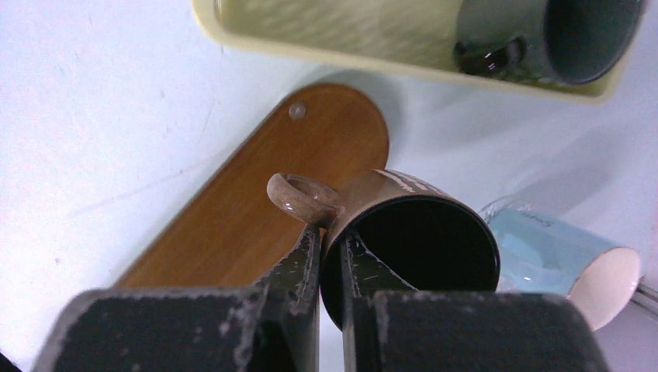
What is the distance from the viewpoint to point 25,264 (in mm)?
234

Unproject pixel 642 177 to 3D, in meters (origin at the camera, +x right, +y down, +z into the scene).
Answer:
(0.403, -0.013, 0.428)

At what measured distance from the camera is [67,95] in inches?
8.26

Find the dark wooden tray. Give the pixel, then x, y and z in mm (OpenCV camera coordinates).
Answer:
(248, 209), at (-61, 16, 246)

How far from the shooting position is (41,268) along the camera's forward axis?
0.238 meters

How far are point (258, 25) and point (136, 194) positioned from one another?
0.149 m

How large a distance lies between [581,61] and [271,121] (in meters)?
0.226

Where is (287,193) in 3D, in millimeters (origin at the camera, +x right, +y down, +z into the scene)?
(-17, 2, 126)

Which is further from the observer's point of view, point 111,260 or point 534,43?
point 111,260

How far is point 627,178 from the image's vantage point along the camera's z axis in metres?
0.418

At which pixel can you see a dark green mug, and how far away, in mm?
(559, 35), 254 mm

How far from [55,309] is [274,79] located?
0.788ft

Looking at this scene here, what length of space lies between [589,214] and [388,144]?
12.83 inches

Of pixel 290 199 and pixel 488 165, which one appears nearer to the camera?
pixel 290 199

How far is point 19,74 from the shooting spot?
0.199m

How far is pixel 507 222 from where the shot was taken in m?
0.332

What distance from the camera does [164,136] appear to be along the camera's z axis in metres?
0.235

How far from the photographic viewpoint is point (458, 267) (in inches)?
5.80

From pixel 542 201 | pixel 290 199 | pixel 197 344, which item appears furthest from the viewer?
pixel 542 201

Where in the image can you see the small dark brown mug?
[411, 232]
